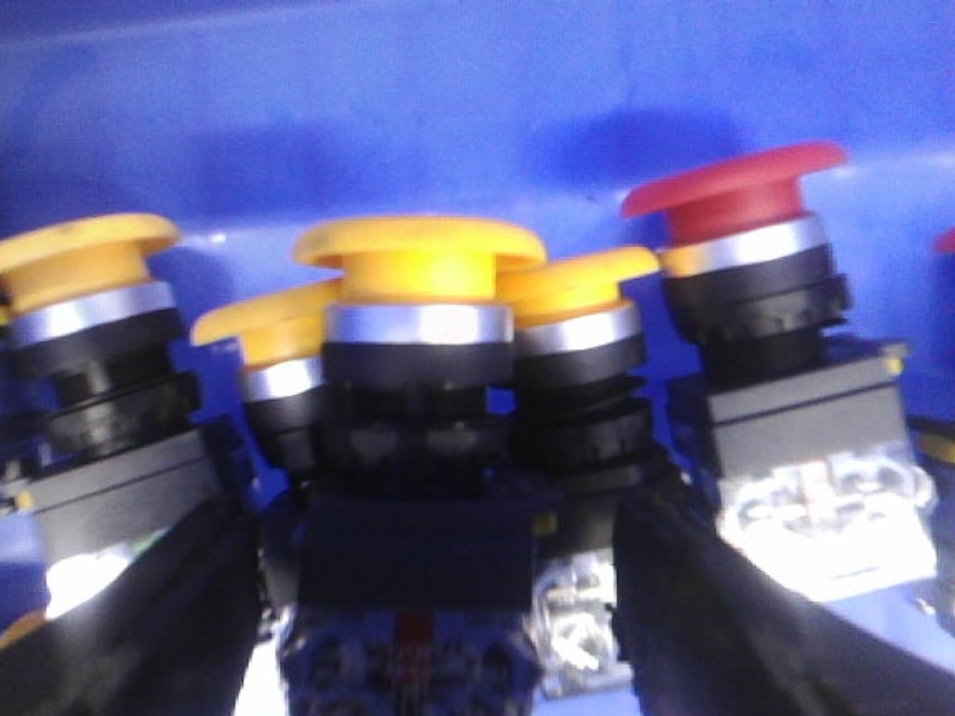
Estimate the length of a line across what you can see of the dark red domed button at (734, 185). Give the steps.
Real size ≈ 1.2 cm
Edge pixels: (728, 159), (745, 229)
Size in the image = sqrt((745 - 728)^2 + (229 - 159)^2) = 72 px
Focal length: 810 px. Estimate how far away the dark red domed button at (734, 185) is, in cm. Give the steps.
Distance = focal length * real size / size in the image = 810 * 1.2 / 72 = 13.5 cm
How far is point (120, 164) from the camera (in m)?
0.169
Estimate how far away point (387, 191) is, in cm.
16.9
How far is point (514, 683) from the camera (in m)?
0.109
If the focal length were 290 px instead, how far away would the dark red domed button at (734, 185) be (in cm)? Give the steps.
Distance = focal length * real size / size in the image = 290 * 1.2 / 72 = 4.8 cm
